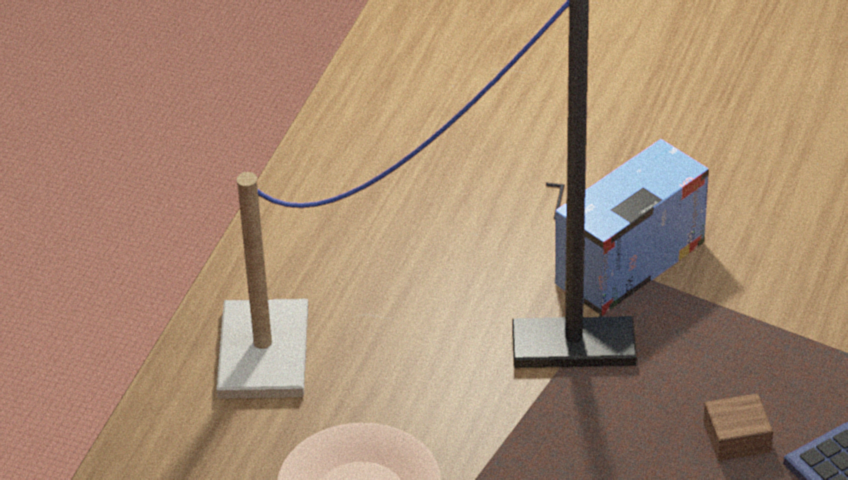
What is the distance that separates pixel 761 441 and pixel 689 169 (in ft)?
0.958

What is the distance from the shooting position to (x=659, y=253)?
2.503 meters

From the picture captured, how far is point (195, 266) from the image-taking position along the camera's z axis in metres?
3.800

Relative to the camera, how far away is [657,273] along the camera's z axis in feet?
8.265

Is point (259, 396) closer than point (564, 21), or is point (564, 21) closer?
point (259, 396)

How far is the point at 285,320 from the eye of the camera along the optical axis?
8.108 feet

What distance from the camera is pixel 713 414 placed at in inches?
92.49

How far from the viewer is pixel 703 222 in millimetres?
2534

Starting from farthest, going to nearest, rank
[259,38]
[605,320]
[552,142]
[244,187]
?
[259,38]
[552,142]
[605,320]
[244,187]

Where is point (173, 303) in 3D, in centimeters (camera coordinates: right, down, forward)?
(-35.5, 9.0, 374.5)

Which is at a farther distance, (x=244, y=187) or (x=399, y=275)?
(x=399, y=275)

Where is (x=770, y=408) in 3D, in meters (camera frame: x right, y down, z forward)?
(0.314, 0.153, 2.392)

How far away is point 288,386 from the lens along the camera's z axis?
240.9 cm

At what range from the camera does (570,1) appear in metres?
2.175

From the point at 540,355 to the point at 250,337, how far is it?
27.0 cm

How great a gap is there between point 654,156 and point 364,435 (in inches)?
15.72

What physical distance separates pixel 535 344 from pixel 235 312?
28.5 centimetres
